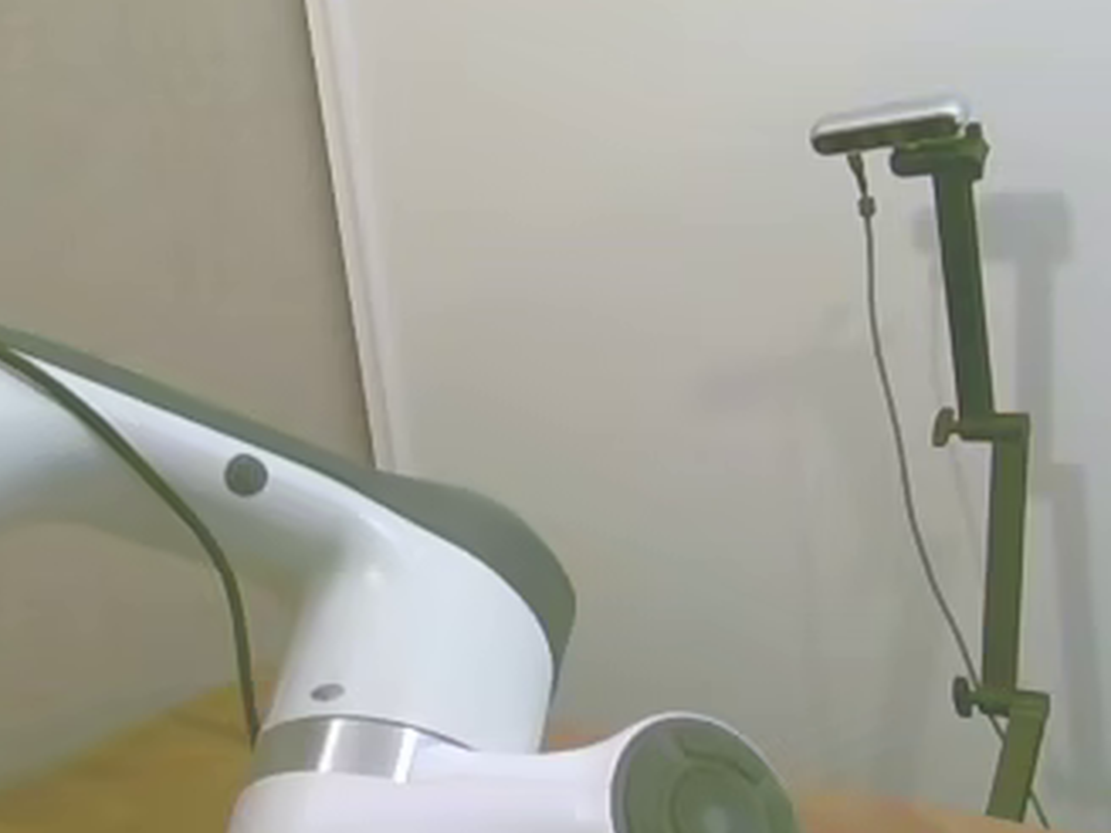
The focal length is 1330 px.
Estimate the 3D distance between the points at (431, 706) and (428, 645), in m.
0.02
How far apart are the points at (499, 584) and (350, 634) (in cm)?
5.5
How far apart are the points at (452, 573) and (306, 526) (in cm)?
5.2
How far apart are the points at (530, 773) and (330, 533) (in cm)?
11.3
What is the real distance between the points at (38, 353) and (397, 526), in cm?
12.9
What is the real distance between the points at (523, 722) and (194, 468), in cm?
13.6
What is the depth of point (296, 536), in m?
0.46
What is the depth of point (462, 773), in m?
0.40
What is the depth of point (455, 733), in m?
0.42
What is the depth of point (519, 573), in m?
0.46
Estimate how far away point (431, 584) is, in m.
0.45
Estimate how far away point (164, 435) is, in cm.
42.5
